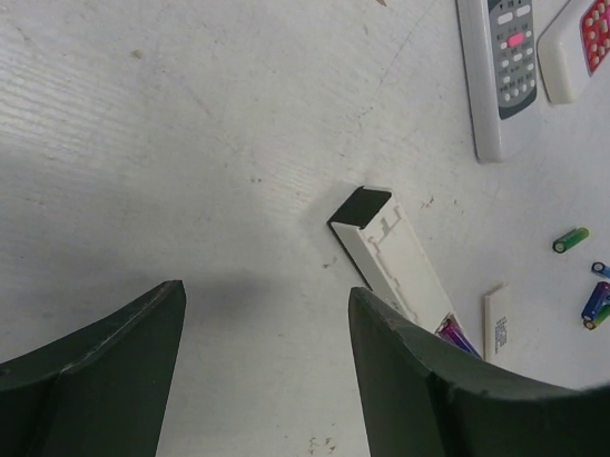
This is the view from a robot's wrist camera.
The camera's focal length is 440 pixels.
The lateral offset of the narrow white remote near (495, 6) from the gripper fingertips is 119mm right.
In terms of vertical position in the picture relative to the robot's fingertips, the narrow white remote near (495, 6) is further up.
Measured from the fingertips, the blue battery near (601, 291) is 415mm away.
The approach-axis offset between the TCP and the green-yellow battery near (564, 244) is 145mm.
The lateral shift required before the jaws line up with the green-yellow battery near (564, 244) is 235mm right.
